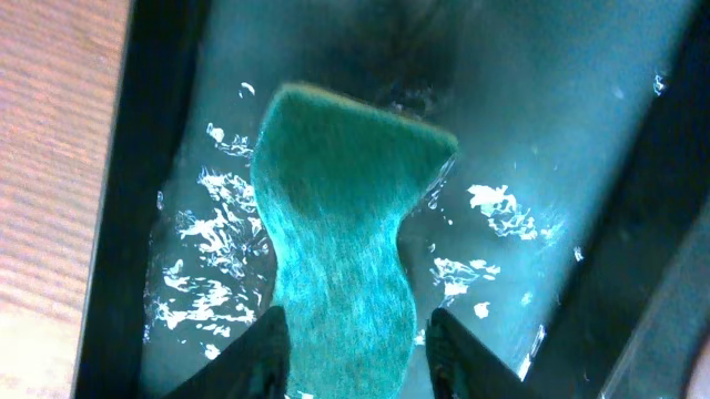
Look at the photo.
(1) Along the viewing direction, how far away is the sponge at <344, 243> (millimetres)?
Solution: 122 millimetres
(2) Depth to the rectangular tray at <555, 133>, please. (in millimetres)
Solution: 145 millimetres
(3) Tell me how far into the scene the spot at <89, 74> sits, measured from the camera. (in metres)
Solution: 0.136 metres
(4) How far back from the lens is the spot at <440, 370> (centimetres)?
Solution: 8.1 centimetres
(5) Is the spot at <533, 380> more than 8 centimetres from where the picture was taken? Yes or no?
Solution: yes
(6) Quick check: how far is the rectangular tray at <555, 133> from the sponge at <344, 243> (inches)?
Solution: 3.8 inches
